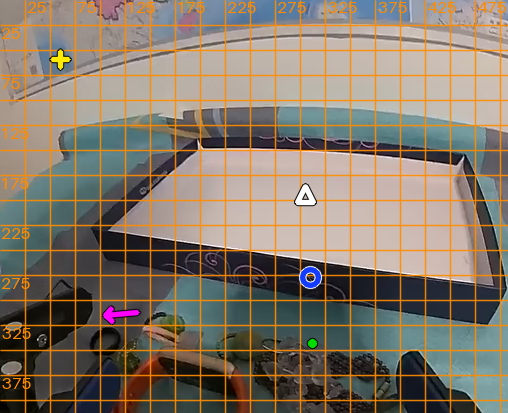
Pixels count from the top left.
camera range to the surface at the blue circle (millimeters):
187
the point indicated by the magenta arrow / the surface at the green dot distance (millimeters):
145
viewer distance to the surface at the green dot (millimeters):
174
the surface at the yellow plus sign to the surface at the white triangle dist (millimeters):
528
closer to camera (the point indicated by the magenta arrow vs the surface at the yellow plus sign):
point indicated by the magenta arrow
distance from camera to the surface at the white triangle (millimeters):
303
